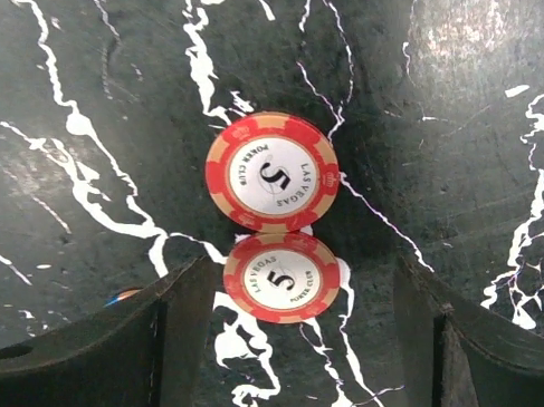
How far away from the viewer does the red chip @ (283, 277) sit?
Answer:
I'd say 16.6 centimeters.
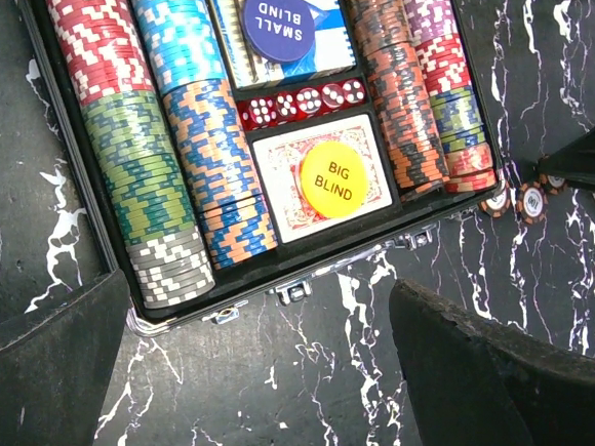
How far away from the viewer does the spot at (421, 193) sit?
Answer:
I'd say 32.1 centimeters.
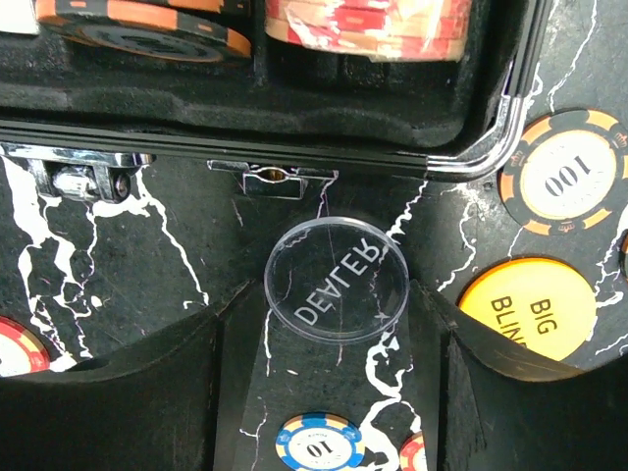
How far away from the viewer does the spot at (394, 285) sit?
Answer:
I'd say 14.8 centimeters.
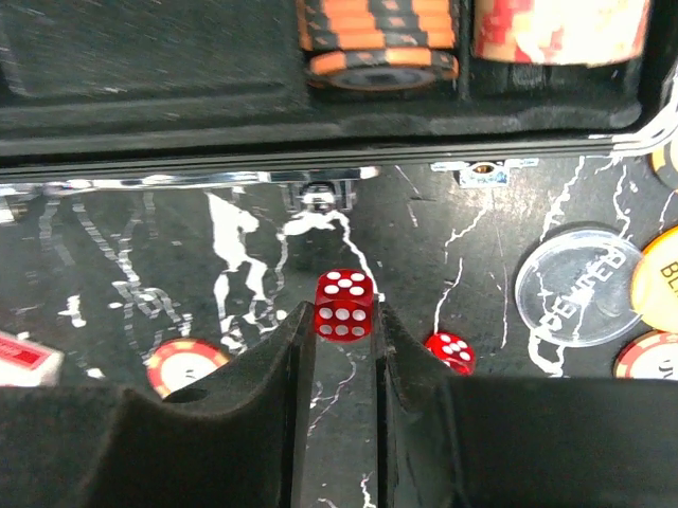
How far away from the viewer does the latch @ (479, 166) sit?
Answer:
I'd say 12.4 centimeters.
